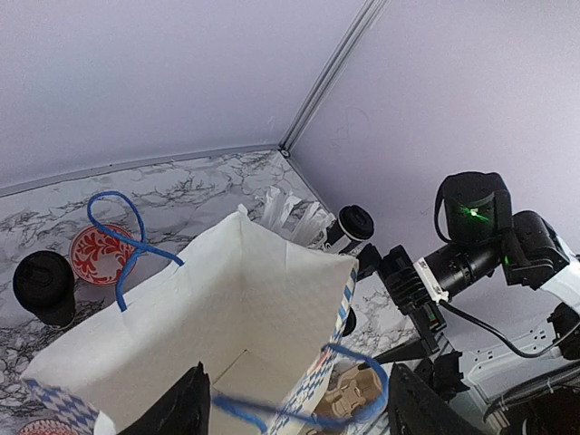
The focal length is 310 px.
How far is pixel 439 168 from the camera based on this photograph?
26.25 inches

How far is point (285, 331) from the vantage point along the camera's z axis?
407mm

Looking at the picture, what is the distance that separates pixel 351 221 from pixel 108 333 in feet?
1.740

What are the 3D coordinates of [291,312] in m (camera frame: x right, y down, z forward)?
(-0.006, 0.112, 0.378)

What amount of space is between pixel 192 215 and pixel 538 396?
3.154 feet

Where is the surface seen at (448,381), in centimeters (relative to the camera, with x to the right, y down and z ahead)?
(28.6, 29.5, 47.4)

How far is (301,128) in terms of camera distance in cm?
91.7

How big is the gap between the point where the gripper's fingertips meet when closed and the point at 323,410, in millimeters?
447

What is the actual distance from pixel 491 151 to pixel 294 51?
52.1 cm

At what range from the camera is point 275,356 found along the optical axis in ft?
1.511

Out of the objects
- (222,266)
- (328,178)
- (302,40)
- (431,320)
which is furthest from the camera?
(328,178)

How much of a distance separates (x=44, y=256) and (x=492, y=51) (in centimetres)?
88.9

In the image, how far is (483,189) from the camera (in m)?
0.264

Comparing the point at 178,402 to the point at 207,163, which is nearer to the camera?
the point at 178,402

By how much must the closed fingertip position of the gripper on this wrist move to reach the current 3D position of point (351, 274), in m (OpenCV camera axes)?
(0.055, -0.003, 0.208)

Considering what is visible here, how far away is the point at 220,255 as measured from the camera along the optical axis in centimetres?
32.6

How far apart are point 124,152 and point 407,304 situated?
2.115 feet

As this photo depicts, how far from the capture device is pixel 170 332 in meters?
0.282

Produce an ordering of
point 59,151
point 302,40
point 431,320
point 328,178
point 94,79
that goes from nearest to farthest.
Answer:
point 431,320 → point 94,79 → point 59,151 → point 302,40 → point 328,178

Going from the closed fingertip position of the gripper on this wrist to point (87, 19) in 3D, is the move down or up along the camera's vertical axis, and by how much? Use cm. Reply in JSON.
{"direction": "up", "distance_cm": 37.9}

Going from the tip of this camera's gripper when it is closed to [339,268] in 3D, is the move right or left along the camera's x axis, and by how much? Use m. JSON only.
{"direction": "right", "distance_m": 0.044}

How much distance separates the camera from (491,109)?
1.788 ft

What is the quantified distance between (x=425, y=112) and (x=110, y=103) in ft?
2.270

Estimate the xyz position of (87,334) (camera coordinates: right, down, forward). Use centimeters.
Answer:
(-15.9, 8.5, 18.6)

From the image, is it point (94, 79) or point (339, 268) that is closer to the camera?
point (339, 268)

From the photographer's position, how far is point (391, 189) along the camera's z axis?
76.8 centimetres

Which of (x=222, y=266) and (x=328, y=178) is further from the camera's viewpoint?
(x=328, y=178)
